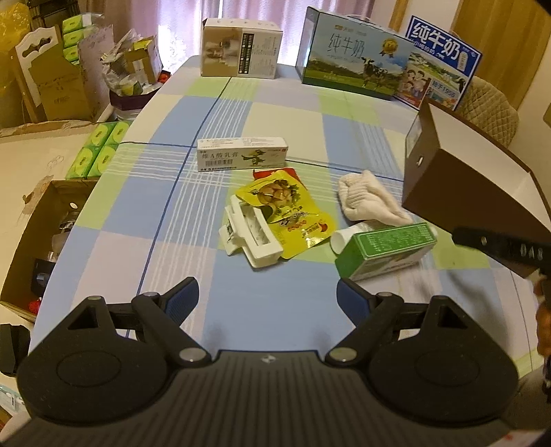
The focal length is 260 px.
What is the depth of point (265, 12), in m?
1.13
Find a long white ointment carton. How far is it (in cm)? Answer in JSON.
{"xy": [242, 154], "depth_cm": 34.4}
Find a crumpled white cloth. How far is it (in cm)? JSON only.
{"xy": [368, 199], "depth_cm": 29.7}
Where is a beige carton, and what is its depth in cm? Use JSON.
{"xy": [241, 52], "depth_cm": 50.5}
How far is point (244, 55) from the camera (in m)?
0.51
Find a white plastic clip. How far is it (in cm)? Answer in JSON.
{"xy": [251, 234], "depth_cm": 26.5}
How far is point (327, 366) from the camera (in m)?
0.06
